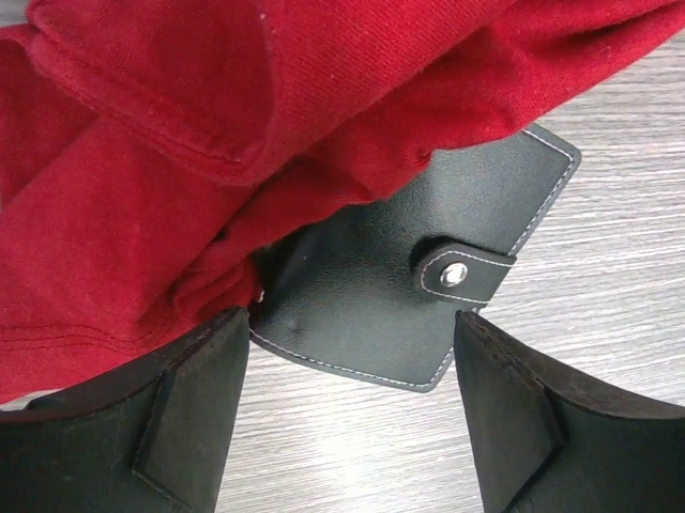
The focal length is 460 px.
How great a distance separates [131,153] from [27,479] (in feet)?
0.284

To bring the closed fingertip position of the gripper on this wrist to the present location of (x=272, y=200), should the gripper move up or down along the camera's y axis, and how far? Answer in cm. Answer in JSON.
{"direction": "up", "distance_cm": 3.4}

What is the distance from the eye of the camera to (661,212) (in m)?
0.194

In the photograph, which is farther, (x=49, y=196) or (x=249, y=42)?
(x=49, y=196)

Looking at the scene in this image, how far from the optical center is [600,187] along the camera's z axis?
0.598 ft

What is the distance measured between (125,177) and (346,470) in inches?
6.95

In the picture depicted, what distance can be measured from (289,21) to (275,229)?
2.58 inches

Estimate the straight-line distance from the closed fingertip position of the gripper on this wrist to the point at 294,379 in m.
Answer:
0.062

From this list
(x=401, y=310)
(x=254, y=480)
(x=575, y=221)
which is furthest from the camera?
(x=254, y=480)

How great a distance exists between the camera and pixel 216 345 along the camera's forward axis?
0.116 meters

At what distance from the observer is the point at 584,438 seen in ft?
0.203

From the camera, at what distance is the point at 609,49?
104mm

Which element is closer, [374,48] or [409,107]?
[374,48]

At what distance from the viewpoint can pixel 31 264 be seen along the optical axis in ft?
0.439

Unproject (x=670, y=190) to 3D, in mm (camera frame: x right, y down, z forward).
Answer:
(139, -28, 190)

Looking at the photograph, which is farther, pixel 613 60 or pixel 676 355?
pixel 676 355

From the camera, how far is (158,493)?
0.270 ft

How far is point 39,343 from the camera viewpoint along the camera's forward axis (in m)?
0.146

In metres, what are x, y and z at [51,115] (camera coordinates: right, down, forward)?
(-0.080, -0.039, 0.128)

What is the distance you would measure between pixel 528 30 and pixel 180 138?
0.080 meters

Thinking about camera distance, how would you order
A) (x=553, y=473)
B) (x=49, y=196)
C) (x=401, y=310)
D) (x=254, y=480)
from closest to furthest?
(x=553, y=473) → (x=49, y=196) → (x=401, y=310) → (x=254, y=480)

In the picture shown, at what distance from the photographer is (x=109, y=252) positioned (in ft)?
0.425

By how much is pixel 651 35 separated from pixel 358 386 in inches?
6.38

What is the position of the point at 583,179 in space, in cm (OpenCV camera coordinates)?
(9.5, -3.1, 17.9)

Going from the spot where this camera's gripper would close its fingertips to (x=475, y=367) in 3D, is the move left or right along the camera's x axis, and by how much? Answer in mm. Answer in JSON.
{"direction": "right", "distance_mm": 32}

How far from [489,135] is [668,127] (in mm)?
119

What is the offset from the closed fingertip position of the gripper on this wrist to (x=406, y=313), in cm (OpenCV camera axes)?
(2.0, 0.1, 1.0)
